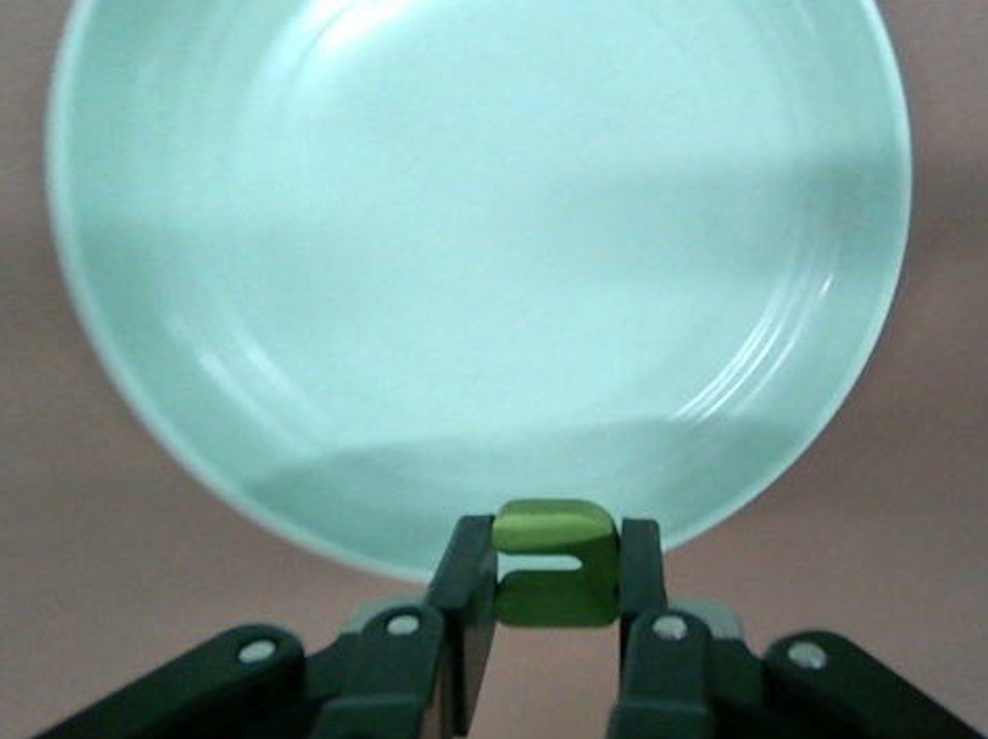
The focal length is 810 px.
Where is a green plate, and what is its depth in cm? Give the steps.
Location: (481, 159)
Edges: (49, 174), (907, 174)
Apparent span = 907 - 49 = 858 px
True span ≈ 19.9 cm
Depth = focal length · true span / apparent span = 810 · 19.9 / 858 = 18.8 cm
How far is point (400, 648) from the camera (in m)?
0.111
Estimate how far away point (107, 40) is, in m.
0.176
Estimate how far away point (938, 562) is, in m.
0.251
